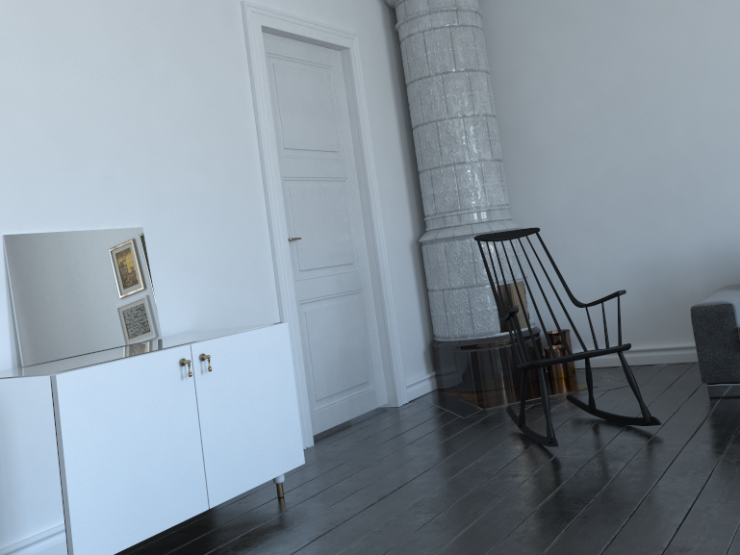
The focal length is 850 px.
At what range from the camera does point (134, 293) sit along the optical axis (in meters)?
3.77

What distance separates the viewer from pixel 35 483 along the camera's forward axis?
2876mm

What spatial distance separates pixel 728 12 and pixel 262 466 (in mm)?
4019

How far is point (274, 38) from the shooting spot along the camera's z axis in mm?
4926

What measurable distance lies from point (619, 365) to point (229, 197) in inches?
117

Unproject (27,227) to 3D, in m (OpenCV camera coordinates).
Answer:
(-1.35, -0.20, 3.38)

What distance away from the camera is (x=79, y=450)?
284 centimetres

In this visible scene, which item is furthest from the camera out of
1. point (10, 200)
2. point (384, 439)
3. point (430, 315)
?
point (430, 315)

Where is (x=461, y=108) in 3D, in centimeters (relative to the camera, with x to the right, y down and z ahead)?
(62, -115, 565)

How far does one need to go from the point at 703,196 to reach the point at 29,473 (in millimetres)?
4294

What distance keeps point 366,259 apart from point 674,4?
8.67 ft

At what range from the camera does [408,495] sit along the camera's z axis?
11.6ft

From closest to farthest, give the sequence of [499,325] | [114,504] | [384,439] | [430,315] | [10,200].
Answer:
[114,504] → [10,200] → [384,439] → [499,325] → [430,315]

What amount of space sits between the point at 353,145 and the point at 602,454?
2685 mm

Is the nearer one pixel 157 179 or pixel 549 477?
pixel 549 477

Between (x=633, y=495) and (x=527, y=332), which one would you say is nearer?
(x=633, y=495)

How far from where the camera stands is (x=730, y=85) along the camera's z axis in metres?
5.25

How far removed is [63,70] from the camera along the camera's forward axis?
11.7ft

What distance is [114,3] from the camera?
3.84 meters

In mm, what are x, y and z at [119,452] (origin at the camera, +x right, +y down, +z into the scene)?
(-840, 582, 2975)

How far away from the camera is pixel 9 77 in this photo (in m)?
3.35

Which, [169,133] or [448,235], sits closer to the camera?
[169,133]

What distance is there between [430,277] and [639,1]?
7.71 feet
